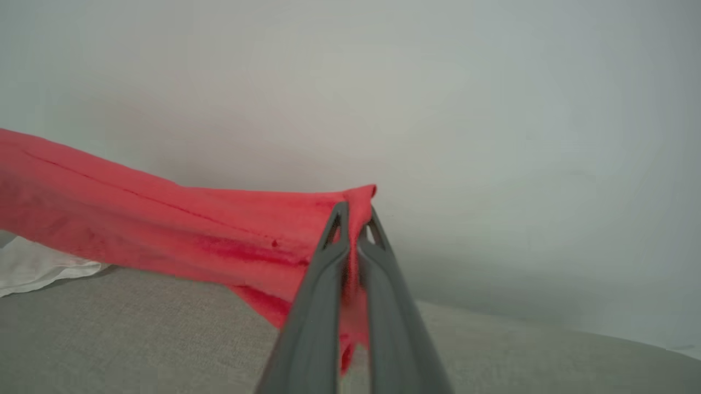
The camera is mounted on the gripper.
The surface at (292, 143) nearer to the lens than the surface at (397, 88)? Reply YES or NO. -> NO
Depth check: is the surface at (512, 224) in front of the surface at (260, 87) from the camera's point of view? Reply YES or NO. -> NO
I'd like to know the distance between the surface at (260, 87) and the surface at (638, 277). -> 19.6 inches
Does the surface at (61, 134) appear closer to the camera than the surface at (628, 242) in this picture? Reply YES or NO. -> NO
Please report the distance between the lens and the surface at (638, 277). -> 12.5 inches
